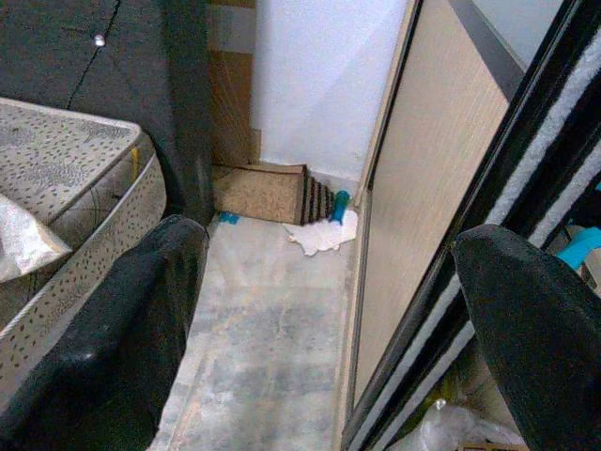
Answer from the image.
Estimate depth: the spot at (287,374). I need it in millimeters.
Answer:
Around 868 millimeters.
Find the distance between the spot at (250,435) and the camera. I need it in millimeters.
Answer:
Around 766 millimeters.
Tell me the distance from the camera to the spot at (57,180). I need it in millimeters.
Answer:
Around 666 millimeters.
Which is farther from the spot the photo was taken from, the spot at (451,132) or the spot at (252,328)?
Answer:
The spot at (252,328).
